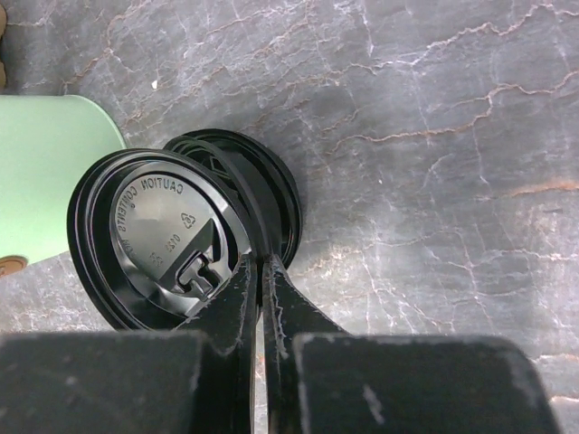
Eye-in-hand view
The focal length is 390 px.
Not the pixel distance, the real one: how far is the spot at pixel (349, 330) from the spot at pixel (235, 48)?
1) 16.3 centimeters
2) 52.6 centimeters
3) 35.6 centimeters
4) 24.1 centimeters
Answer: 1) 16.3 centimeters
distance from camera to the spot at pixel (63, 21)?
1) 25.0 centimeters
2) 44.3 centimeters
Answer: 1) 25.0 centimeters
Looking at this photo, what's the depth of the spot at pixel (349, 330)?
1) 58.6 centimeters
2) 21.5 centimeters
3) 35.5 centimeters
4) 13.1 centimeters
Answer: 2) 21.5 centimeters
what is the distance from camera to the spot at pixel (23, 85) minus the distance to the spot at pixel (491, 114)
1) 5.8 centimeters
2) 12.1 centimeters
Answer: 2) 12.1 centimeters
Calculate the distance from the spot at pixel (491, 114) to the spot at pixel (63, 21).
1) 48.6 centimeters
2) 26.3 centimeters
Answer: 2) 26.3 centimeters
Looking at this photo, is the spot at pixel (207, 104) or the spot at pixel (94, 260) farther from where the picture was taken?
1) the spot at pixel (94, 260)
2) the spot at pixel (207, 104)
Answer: 2) the spot at pixel (207, 104)
